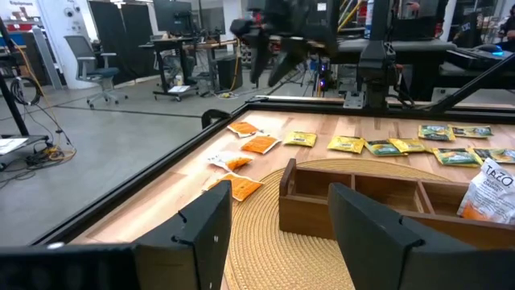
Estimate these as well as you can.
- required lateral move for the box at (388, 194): right
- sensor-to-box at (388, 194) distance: 33.1 centimeters
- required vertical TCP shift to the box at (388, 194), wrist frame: 11.4 centimeters down
